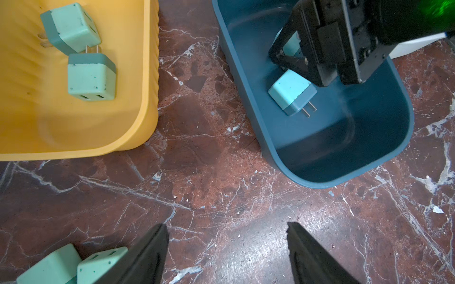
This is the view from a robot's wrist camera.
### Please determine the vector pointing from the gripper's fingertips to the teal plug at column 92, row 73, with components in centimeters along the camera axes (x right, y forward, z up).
(-15.2, 8.6, 12.2)

